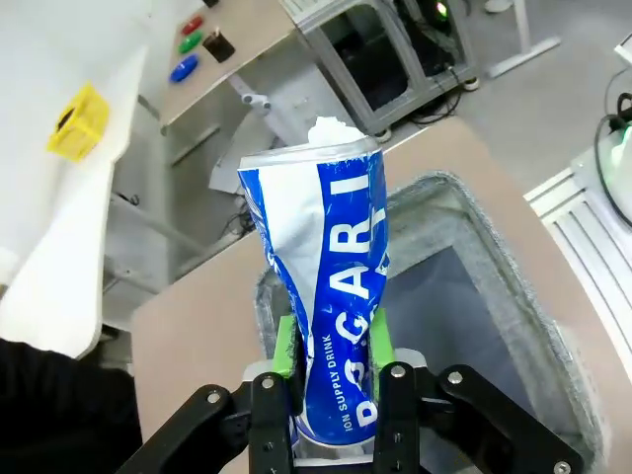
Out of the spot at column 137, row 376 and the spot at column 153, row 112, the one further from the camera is the spot at column 153, row 112.
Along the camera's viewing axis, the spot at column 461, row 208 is 1.1 feet out.
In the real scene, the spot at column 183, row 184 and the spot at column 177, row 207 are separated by 0.6 feet, point to point.
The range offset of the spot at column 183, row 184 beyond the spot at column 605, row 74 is 3.5 feet.
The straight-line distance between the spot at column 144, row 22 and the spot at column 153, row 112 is 2.2 feet.
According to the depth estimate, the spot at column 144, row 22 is 6.4 feet from the camera.
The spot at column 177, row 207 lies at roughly 6.9 feet from the camera.
